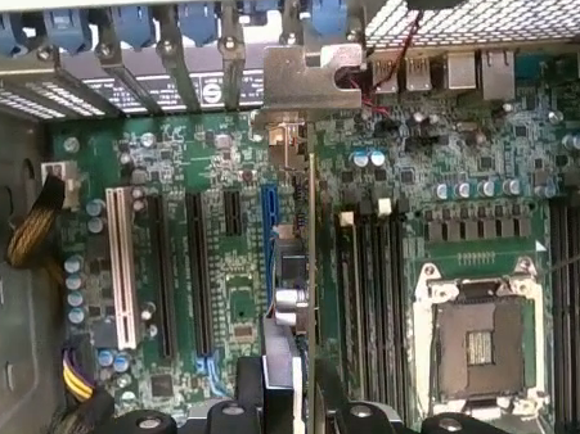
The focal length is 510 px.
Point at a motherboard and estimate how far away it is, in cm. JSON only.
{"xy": [239, 288], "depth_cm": 28.1}
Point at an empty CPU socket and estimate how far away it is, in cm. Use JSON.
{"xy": [480, 348], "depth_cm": 28.7}
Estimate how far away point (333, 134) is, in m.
0.28
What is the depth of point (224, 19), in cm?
16.4
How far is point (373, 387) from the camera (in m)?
0.28
